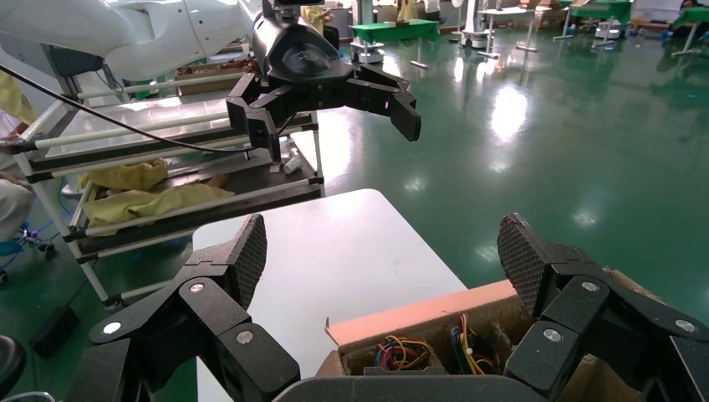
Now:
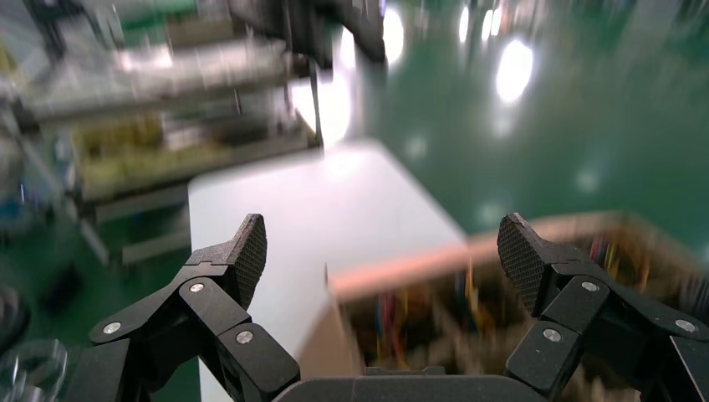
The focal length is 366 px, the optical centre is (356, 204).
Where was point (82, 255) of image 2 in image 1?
[80, 297]
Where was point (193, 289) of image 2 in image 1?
on the gripper
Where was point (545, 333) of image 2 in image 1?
on the gripper
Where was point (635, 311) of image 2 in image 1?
on the gripper
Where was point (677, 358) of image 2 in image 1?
on the gripper
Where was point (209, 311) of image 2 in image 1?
on the gripper
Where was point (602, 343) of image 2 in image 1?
on the gripper
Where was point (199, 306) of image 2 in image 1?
on the gripper
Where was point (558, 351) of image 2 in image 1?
on the gripper
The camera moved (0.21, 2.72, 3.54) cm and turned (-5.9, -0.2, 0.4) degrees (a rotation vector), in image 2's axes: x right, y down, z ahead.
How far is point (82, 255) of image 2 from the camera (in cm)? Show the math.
In image 1: (80, 297)
Lens distortion: small
With the camera's turn undone = (80, 297) rotated by (5.9, 0.2, -0.4) degrees = (88, 259)
Parallax in x = 88 - 82 = 6 px, too small to triangulate
Depth by eye ≈ 163.1 cm
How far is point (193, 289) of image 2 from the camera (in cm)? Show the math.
In image 1: it moves with the camera, so can't triangulate
Depth by eye ≈ 9.9 cm
